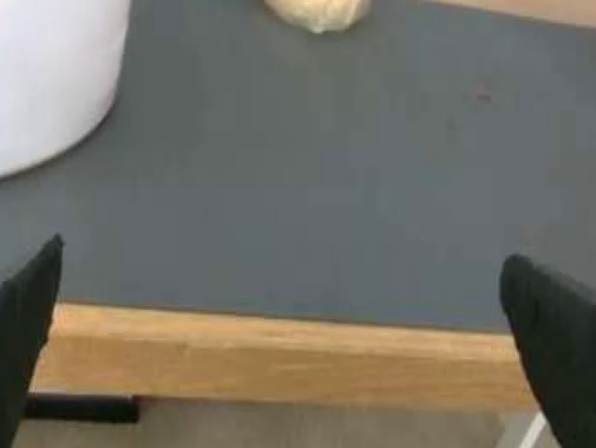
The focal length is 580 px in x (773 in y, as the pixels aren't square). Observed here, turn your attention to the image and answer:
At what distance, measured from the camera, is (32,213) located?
0.24 meters

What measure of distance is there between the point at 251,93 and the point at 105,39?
0.376 feet

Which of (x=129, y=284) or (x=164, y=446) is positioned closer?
(x=129, y=284)

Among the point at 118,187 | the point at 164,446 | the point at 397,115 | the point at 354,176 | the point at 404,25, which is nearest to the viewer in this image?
the point at 118,187

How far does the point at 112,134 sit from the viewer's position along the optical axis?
0.29 metres

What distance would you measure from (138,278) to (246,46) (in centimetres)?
22.1

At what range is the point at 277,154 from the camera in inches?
12.42

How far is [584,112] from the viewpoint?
17.84 inches

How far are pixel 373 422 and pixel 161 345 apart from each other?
1.16 m

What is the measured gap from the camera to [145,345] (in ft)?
0.69

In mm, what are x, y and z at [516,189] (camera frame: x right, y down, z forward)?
(124, -14, 345)

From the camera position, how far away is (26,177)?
253mm

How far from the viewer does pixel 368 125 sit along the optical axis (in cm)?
36.4

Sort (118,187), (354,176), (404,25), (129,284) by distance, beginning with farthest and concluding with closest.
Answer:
(404,25) > (354,176) > (118,187) > (129,284)

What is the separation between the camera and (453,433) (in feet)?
4.42

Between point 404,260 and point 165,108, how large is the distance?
0.488ft

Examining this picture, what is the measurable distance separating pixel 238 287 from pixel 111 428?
1.01 meters

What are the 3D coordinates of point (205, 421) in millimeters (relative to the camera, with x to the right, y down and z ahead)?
(-198, 318, 1203)

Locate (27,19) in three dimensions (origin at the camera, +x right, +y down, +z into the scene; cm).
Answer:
(-10.6, -6.0, 21.8)

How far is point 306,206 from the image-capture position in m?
0.29

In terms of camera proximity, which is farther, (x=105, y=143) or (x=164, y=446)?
(x=164, y=446)

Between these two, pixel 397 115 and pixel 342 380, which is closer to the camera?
pixel 342 380

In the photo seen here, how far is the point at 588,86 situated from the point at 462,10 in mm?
140
